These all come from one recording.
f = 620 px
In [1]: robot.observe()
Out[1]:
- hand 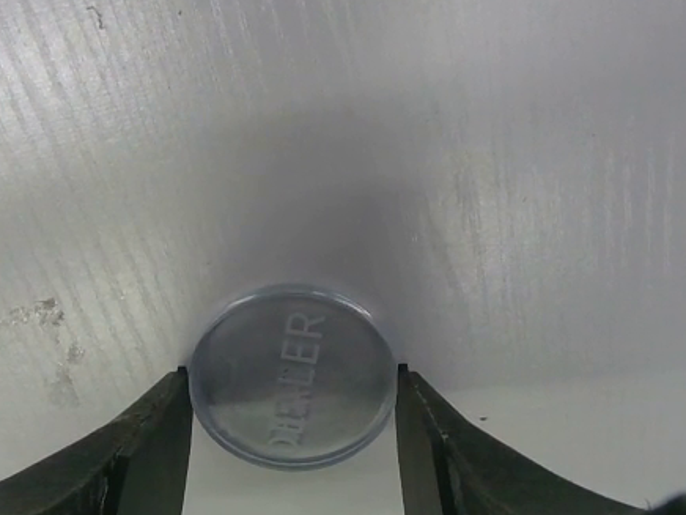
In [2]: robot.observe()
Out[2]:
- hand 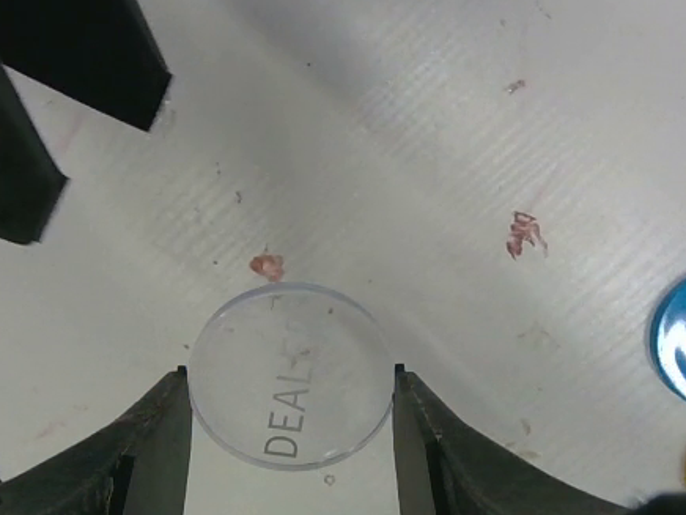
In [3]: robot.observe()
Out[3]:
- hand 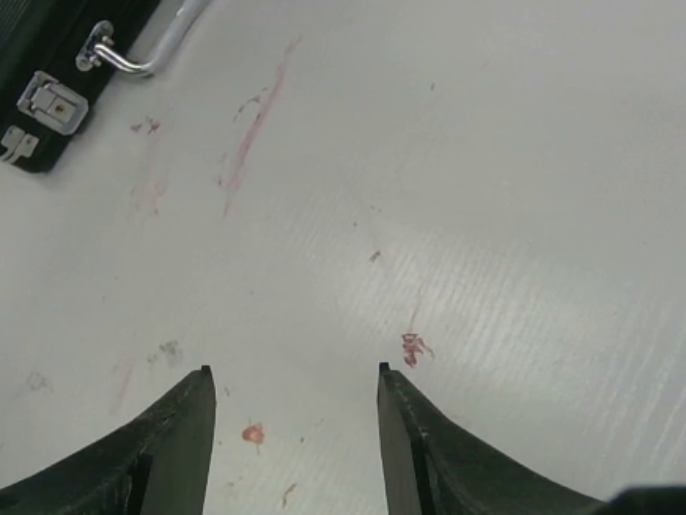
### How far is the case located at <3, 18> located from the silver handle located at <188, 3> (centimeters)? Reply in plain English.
A straight line from the case located at <3, 18> to the silver handle located at <188, 3> would be 11.6 cm long.

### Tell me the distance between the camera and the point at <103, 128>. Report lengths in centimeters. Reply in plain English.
The range from the camera to the point at <103, 128> is 41.8 cm.

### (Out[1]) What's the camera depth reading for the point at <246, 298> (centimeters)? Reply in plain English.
The camera is separated from the point at <246, 298> by 14.1 cm.

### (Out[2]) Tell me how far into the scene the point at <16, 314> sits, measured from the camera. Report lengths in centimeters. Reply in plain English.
The distance from the camera to the point at <16, 314> comes out to 25.2 cm.

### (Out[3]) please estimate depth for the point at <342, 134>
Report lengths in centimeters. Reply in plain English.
The estimated depth of the point at <342, 134> from the camera is 33.1 cm.

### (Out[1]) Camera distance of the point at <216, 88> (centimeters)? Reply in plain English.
The camera is separated from the point at <216, 88> by 12.4 cm.

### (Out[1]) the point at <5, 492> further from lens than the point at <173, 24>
no

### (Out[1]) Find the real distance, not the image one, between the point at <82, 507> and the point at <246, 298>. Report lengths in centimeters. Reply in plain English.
The 3D distance between the point at <82, 507> and the point at <246, 298> comes to 7.3 cm.

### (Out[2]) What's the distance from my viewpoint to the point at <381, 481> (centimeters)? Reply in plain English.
The depth of the point at <381, 481> is 23.2 cm.

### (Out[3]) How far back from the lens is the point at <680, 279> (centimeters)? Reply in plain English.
As far as I can tell, the point at <680, 279> is 24.2 cm from the camera.

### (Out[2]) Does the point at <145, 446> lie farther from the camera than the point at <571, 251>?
no

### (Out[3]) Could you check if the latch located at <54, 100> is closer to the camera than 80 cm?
yes

